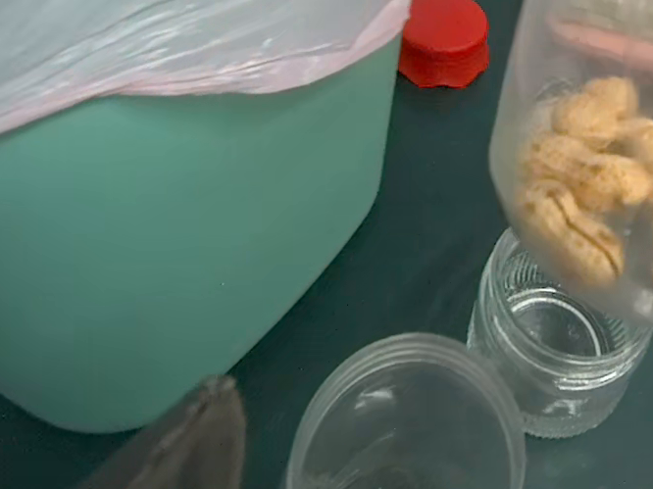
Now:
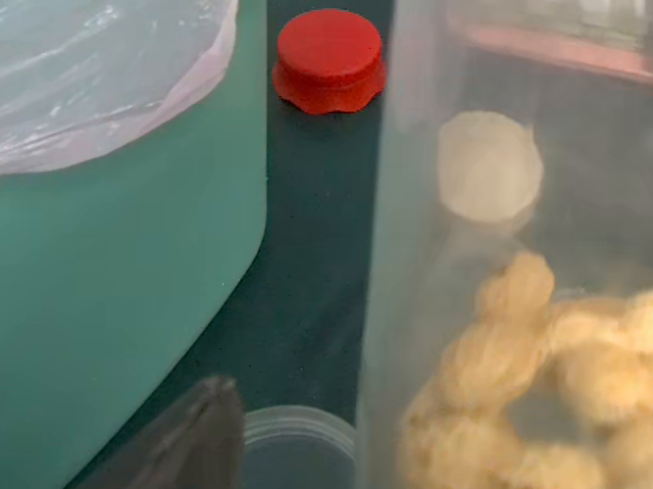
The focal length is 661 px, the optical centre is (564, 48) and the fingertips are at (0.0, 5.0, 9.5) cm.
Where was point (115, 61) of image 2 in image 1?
[315, 4]
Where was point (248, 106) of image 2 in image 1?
[387, 68]
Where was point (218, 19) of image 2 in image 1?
out of view
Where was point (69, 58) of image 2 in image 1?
out of view
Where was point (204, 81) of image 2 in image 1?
[387, 29]
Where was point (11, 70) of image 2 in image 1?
[240, 1]
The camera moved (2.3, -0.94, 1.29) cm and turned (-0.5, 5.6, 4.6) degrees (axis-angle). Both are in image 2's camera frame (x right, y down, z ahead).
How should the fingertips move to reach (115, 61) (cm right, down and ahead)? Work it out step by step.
Match in image 1: (315, 4)
Lens distortion: small
Corrected for the turn = (315, 4) rotated by (0.5, -5.6, -4.6) degrees = (235, 20)
Parallax in x = 235 - 115 = 120 px
Pixels from centre = 235 - 564 = -329 px
Depth = (focal length * move right - pixels from centre * move ahead) / parallax = (661 * 2.3 - (-329) * 1.29) / 120 = (1520.3 - (-424.41)) / 120 = 1944.71 / 120 = 16.2 cm
Right of the camera = (x - centre x) * depth / focal length = (115 - 564) * 16.2 / 661 = -11.0 cm
Down from the camera = (y - centre y) * depth / focal length = (61 - 48) * 16.2 / 661 = 0.3 cm
Offset = (right, down, depth) - fingertips = (-11.0, 0.3, 16.2) - (0.0, 5.0, 9.5) = (-11.0, -4.7, 6.7) cm
Would the fingertips close on that exact spot? no
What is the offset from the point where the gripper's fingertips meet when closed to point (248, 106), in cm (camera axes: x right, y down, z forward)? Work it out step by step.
Match in image 1: (387, 68)
Lens distortion: small
Corrected for the turn = (387, 68) rotated by (0.5, -5.6, -4.6) degrees = (318, 80)
Parallax in x = 318 - 248 = 70 px
Pixels from centre = 318 - 564 = -246 px
Depth = (focal length * move right - pixels from centre * move ahead) / parallax = (661 * 2.3 - (-246) * 1.29) / 70 = (1520.3 - (-317.34)) / 70 = 1837.64 / 70 = 26.3 cm
Right of the camera = (x - centre x) * depth / focal length = (248 - 564) * 26.3 / 661 = -12.6 cm
Down from the camera = (y - centre y) * depth / focal length = (106 - 48) * 26.3 / 661 = 2.3 cm
Offset = (right, down, depth) - fingertips = (-12.6, 2.3, 26.3) - (0.0, 5.0, 9.5) = (-12.6, -2.7, 16.8) cm
Would the fingertips close on that exact spot? no
